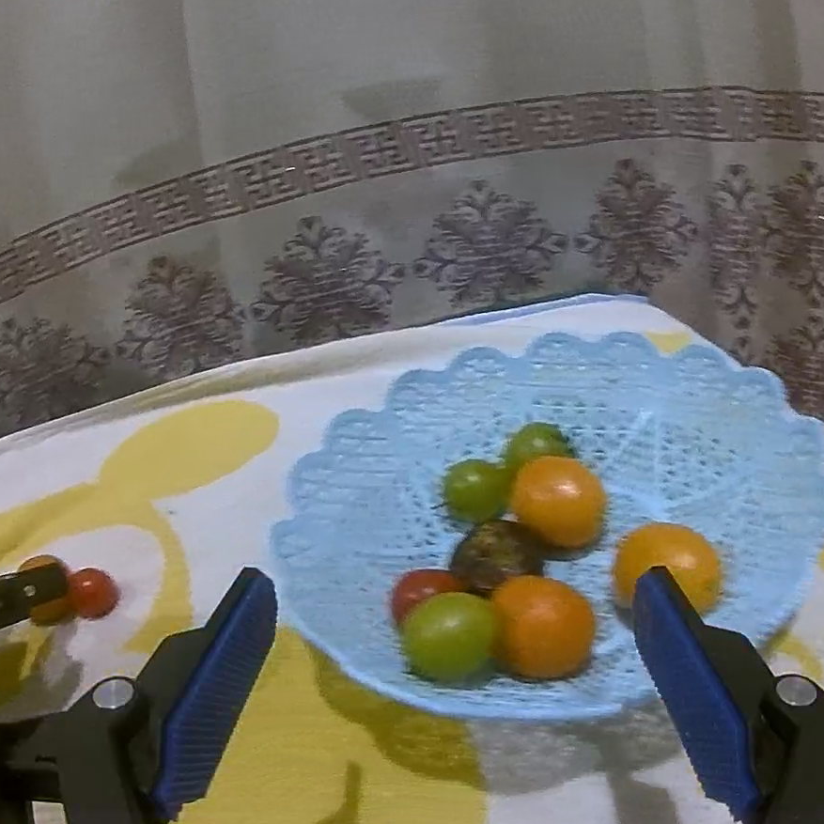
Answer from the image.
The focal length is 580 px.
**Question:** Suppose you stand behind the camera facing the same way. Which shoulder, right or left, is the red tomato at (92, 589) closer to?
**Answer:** left

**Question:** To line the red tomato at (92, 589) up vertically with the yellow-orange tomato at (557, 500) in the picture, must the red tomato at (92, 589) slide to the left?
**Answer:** no

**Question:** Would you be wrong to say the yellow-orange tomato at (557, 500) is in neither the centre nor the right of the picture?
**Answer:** yes

